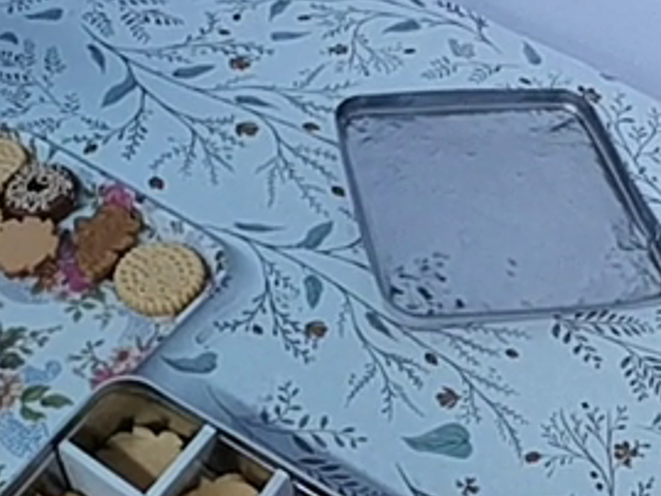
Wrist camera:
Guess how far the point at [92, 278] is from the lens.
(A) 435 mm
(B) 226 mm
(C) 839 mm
A

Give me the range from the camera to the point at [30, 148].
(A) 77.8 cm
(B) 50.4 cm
B

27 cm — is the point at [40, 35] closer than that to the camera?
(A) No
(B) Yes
A

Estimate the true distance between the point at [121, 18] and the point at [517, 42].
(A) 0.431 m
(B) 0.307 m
B

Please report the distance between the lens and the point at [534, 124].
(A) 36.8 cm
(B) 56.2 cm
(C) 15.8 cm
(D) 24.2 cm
B

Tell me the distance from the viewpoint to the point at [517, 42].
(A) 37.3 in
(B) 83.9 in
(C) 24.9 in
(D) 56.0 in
C

